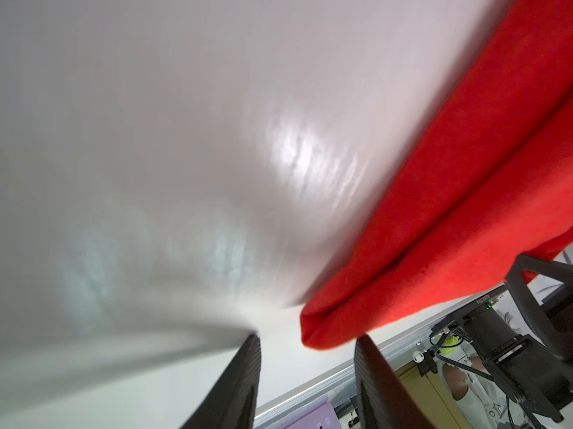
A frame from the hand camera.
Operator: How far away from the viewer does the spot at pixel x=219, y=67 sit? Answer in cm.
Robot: About 3.2 cm.
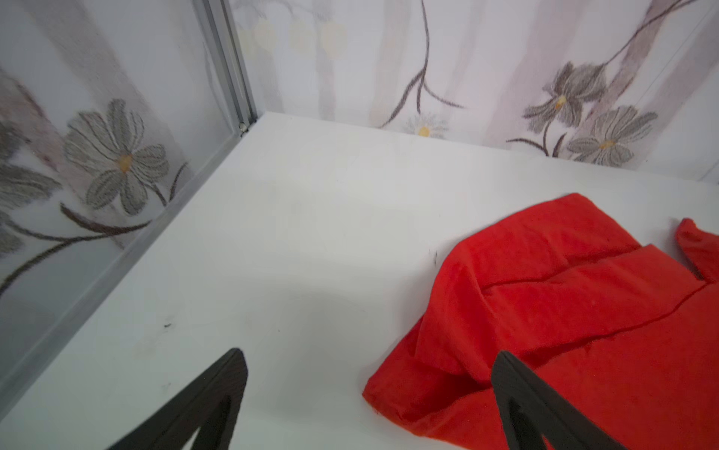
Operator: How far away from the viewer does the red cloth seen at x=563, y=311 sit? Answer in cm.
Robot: About 22.9 cm.
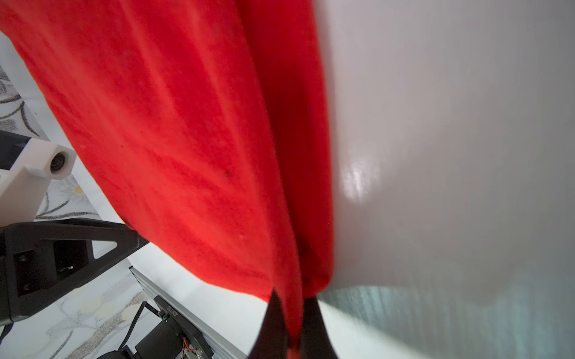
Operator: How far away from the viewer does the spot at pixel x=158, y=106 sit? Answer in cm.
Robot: About 7.3 cm.
